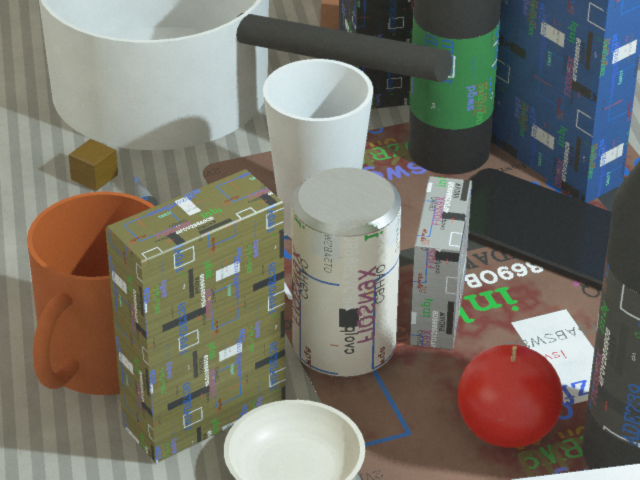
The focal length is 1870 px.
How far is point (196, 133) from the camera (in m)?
1.36
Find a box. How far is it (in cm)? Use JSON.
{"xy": [198, 312], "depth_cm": 107.0}
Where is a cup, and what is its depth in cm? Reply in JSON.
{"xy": [315, 137], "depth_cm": 121.3}
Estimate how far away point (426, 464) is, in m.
1.12
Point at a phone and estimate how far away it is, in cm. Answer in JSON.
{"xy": [539, 226], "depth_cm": 128.5}
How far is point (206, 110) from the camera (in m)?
1.36
